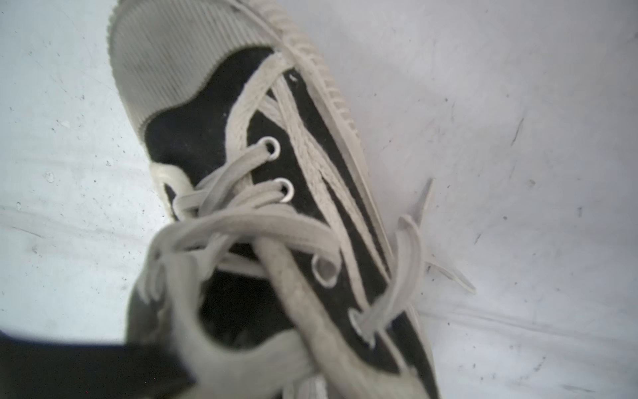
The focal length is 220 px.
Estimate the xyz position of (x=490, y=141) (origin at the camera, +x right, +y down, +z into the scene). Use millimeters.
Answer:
(102, -30, 126)

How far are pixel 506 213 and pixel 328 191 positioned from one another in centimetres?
11.7

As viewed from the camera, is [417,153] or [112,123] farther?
[112,123]

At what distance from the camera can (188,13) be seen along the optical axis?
0.260ft

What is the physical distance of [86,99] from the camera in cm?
16.9

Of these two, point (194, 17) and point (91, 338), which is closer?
point (194, 17)

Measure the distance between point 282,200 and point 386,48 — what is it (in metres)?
0.110

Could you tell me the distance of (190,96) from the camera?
89 millimetres

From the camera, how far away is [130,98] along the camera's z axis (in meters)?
0.100

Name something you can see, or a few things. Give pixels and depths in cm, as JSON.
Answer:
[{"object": "ribbed pale toe cap", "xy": [155, 59], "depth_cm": 8.8}]

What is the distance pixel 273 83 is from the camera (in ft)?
0.265

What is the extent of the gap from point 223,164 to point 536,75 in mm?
165

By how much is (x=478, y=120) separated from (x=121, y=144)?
0.240 m

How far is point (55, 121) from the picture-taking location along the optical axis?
0.176 m

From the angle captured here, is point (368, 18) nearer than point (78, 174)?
Yes

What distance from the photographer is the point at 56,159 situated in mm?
181

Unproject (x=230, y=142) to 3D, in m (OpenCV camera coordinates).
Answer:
(-0.030, -0.020, 0.084)

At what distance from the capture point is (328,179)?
0.083 metres
